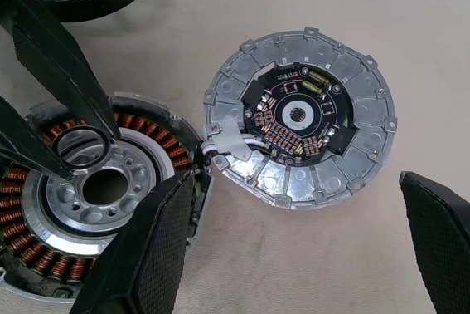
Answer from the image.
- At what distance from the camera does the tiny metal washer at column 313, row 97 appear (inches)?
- Its depth is about 6.4 in.
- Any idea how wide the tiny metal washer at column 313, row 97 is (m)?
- It's about 0.089 m across.
